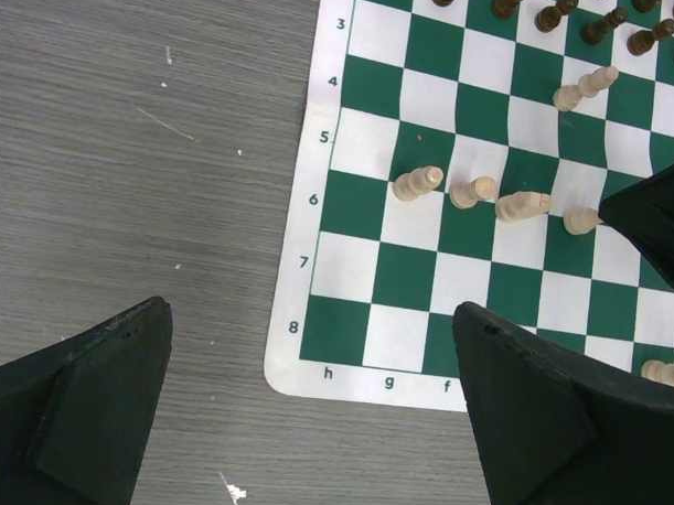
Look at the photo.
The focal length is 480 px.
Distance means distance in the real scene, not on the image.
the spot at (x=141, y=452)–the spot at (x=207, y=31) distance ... 9.2 in
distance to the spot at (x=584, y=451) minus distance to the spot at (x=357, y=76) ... -8.3 in
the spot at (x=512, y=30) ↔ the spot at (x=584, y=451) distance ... 12.1 in
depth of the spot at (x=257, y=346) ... 10.4 in
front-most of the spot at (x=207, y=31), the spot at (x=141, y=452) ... the spot at (x=141, y=452)
